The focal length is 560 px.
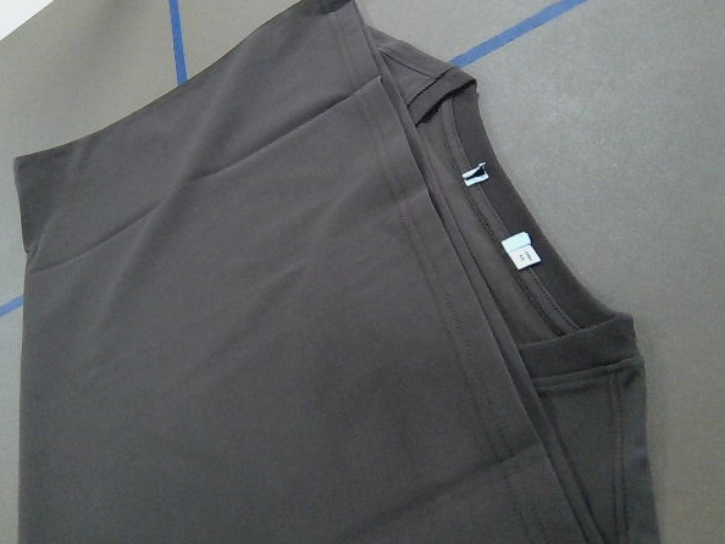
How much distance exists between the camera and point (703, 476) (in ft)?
0.723

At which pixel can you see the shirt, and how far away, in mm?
(271, 348), 330 mm

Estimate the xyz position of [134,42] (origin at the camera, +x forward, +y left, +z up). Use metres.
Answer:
(0.537, 0.218, 0.220)

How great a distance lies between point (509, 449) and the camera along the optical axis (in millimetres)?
253

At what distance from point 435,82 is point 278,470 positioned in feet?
0.812

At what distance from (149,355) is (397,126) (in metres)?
0.218

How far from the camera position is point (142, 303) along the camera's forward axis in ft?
1.283

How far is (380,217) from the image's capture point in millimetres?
333

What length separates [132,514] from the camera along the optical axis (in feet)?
1.072

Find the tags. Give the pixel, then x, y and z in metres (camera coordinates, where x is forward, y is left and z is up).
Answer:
[523, 253], at (0.286, -0.081, 0.010)

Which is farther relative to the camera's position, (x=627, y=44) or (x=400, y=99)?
(x=400, y=99)

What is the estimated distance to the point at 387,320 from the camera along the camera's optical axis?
0.305 m

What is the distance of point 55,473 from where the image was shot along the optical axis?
364mm

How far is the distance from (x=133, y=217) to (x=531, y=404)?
12.76 inches

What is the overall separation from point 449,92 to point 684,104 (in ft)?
0.418

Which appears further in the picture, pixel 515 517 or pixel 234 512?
pixel 234 512

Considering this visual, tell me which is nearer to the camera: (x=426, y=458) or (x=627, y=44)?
(x=426, y=458)

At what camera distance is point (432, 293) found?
0.982 ft

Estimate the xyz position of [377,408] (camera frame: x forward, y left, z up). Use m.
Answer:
(0.287, -0.008, -0.069)
